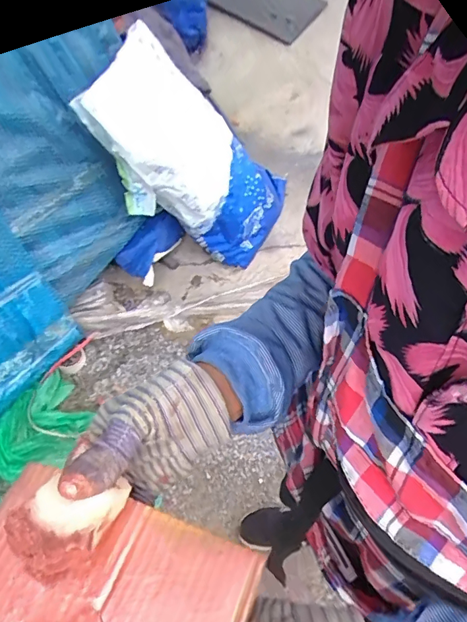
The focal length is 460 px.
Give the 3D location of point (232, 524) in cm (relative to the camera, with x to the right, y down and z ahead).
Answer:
(-0.2, 51.8, 112.1)

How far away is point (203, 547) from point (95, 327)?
1112 millimetres

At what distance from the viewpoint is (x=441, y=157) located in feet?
0.521

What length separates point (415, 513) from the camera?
9.62 inches

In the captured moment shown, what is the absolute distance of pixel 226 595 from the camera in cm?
27.9

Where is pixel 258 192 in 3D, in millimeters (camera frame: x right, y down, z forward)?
(80, -372, 1458)

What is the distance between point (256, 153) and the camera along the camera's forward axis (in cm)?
157.7

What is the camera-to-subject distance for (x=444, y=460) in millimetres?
204

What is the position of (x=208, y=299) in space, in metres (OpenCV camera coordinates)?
(-0.080, -0.036, 1.453)

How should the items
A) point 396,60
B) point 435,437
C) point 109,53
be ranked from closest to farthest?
1. point 435,437
2. point 396,60
3. point 109,53

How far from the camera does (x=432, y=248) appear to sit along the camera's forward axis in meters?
0.184

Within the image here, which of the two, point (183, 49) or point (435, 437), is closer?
point (435, 437)

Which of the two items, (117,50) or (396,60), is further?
(117,50)

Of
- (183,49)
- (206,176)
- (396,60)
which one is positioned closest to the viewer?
(396,60)

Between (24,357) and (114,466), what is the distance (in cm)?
100.2

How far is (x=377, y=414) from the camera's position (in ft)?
0.790

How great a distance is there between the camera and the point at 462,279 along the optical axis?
0.173 m

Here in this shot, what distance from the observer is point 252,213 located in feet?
4.756

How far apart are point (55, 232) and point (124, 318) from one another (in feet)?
1.029

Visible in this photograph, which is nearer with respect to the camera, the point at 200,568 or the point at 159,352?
the point at 200,568

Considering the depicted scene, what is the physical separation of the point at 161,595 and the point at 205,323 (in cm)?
117.8

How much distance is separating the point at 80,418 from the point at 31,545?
0.984 metres

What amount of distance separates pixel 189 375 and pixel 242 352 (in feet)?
0.141
